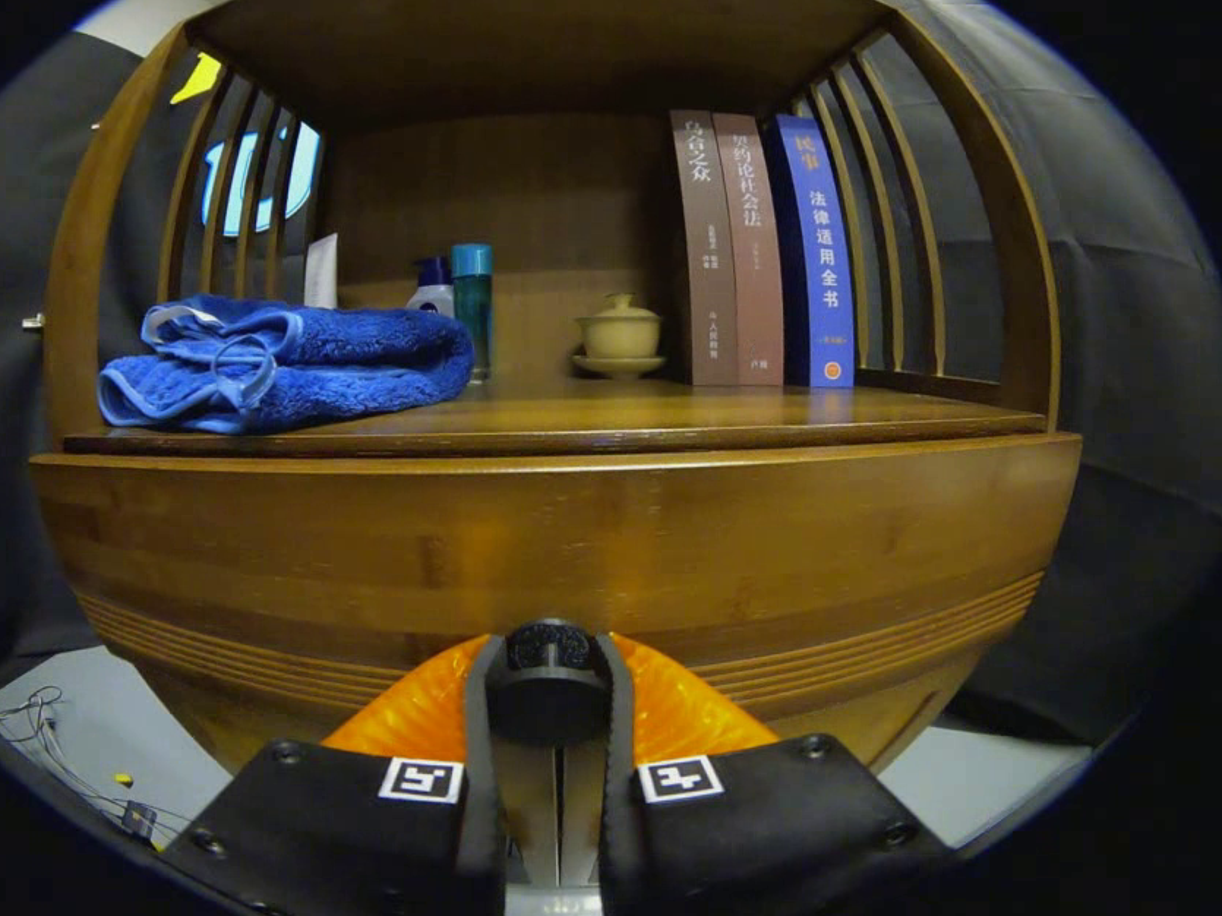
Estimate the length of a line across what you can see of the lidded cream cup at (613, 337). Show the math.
Actual span ≈ 6.8 cm
Edge pixels: (580, 337), (659, 337)
Apparent span = 659 - 580 = 79 px
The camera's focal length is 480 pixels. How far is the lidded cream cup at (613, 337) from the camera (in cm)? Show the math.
Distance = focal length * actual span / apparent span = 480 * 6.8 / 79 = 41.3 cm
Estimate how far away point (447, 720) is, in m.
0.086
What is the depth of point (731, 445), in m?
0.147
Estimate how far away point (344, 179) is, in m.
0.436
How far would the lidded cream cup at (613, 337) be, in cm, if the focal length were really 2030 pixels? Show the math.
Distance = focal length * actual span / apparent span = 2030 * 6.8 / 79 = 174.7 cm
